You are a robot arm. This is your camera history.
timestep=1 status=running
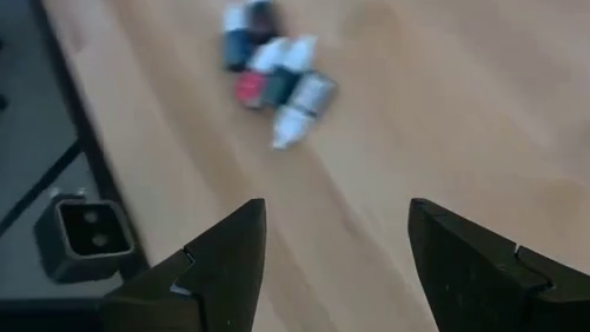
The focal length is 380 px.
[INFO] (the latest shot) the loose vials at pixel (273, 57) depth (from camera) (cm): 23
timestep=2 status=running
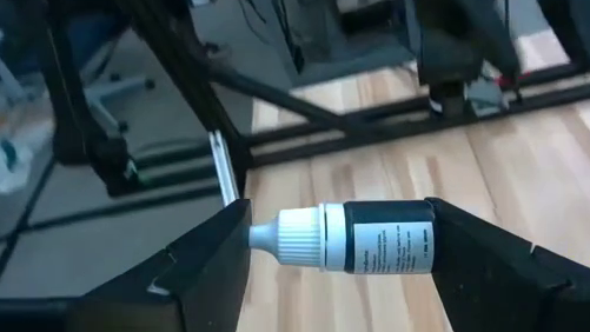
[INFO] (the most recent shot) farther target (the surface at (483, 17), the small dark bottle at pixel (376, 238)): surface at (483, 17)
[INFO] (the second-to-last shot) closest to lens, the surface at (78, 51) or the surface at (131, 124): surface at (131, 124)
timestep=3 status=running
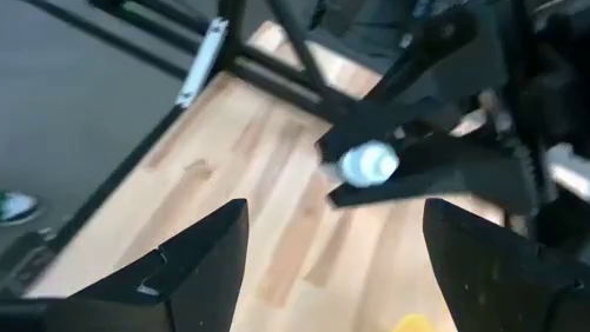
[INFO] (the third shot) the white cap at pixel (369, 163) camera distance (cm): 15
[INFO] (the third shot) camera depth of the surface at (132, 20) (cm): 70
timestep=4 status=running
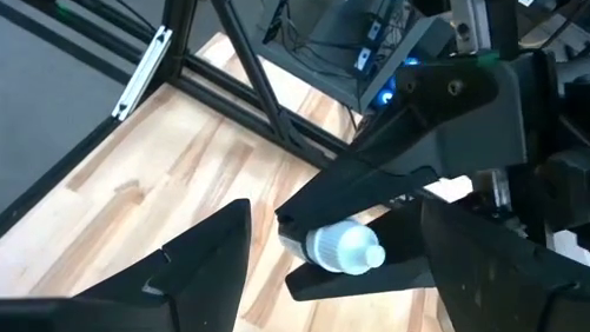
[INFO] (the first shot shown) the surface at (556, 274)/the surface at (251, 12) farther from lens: surface at (251, 12)
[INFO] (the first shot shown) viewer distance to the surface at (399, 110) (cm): 21
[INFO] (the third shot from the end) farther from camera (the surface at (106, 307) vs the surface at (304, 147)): surface at (304, 147)
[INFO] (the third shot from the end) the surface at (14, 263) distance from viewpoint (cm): 195
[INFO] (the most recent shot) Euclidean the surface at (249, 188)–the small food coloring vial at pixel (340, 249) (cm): 49
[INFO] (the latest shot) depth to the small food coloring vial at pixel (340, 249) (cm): 11
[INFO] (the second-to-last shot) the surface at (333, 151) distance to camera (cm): 15
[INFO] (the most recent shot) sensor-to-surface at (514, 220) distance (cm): 13
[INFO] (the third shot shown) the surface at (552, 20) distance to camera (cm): 13
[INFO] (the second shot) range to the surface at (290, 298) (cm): 52
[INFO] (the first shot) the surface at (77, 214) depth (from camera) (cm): 25
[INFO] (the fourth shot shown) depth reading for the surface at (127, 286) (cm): 6
